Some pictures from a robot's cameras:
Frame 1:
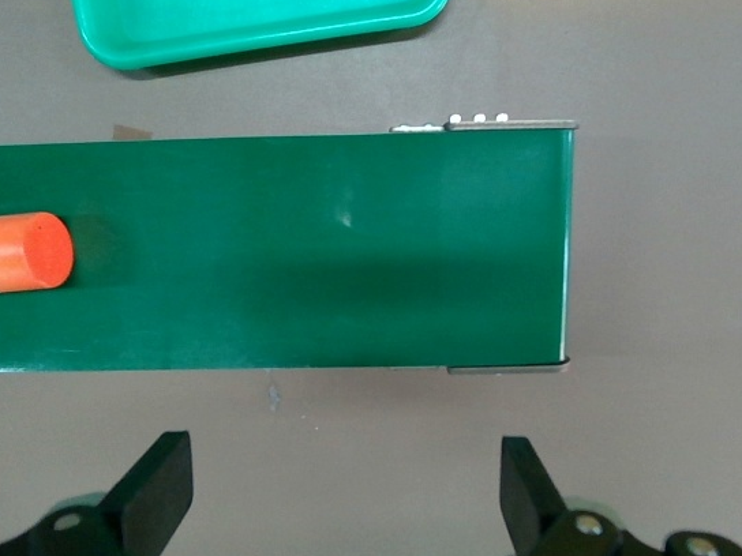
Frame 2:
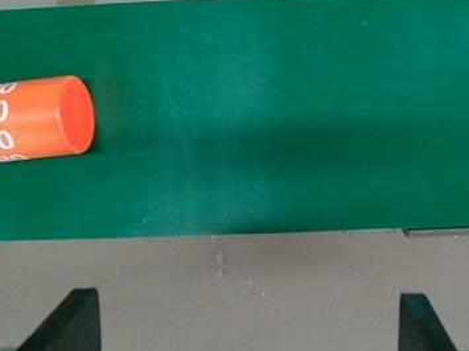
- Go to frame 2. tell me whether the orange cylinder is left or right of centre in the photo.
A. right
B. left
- B
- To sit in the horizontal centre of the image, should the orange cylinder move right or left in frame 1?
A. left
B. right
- B
